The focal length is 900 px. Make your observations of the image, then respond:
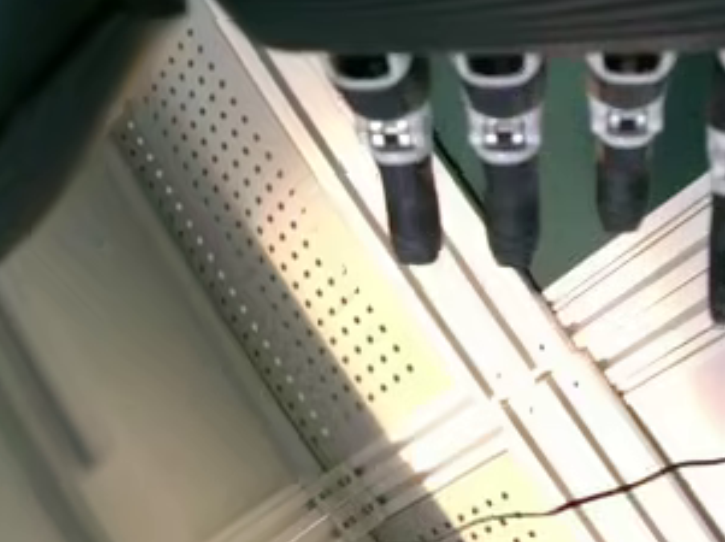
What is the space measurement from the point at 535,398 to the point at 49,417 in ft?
1.434

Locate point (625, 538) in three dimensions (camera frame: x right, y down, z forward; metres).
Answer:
(0.216, 0.227, 0.722)

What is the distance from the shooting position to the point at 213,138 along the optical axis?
925 mm

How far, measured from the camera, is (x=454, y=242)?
75.8 cm

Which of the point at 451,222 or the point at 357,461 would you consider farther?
the point at 357,461

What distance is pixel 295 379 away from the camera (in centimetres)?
94.0

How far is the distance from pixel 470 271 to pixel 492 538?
10.27 inches

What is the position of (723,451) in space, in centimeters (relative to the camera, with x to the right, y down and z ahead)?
(28.1, 14.4, 66.7)

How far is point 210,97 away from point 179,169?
0.328 feet

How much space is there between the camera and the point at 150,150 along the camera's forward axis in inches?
39.34

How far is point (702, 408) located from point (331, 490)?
411 mm

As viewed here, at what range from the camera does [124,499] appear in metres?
0.808

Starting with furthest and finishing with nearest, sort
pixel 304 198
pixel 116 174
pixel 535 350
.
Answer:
pixel 116 174 > pixel 304 198 > pixel 535 350

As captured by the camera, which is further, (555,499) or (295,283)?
(295,283)

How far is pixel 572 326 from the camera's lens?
723 mm

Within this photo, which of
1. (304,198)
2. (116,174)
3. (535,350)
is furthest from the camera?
(116,174)

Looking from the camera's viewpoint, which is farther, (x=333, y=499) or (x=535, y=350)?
(x=333, y=499)

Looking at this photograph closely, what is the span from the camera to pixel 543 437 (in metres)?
0.753

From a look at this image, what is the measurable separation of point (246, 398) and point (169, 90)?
1.089ft

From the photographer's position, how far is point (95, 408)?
0.844m

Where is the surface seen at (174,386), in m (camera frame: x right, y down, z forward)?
(-0.190, 0.114, 0.905)

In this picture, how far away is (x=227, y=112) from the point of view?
0.901 metres

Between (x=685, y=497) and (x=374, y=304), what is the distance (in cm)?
32.8
